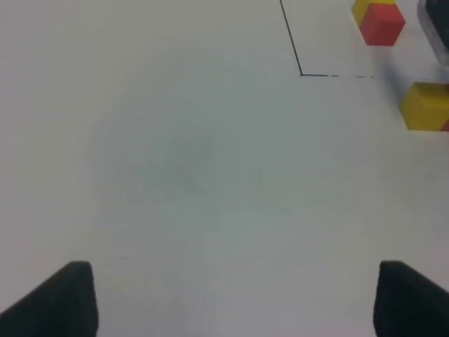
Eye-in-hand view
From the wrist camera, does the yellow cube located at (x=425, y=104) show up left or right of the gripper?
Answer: right
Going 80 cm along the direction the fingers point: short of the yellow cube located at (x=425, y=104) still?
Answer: nope
